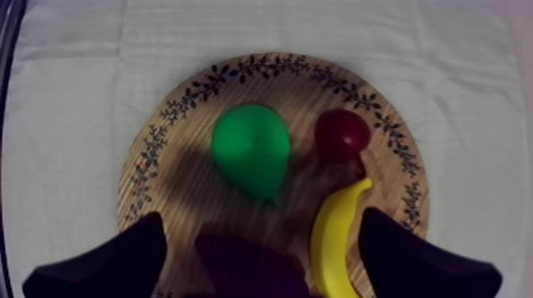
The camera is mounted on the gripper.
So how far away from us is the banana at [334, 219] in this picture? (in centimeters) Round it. The depth is 25 cm.
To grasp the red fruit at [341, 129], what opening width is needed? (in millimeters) Somewhere near 48 mm.
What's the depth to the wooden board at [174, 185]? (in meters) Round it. Approximately 0.26 m.
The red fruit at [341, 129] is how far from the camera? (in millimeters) Maybe 249 mm.
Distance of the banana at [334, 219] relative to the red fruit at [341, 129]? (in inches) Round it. Roughly 3 in in a straight line.
